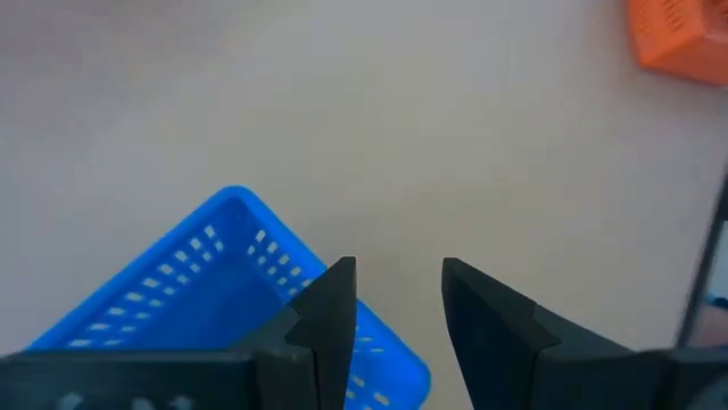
Which way, and how far, should the hand shift sideways to be centered on the blue basket at (231,263)? No need to be exact. Spell it out.

Eight centimetres left.

Am I to the right of the orange basket at (678,27), meaning I should slide left?

No.

For the orange basket at (678,27), give the up-or-down offset from the gripper's boresight in the wrist image. No need to be exact. Spell it out.

Nine centimetres up.

Distance from the jaw tips to the blue basket at (231,263) along the approach axis? No need to be exact. Spell it out.

Seven centimetres.

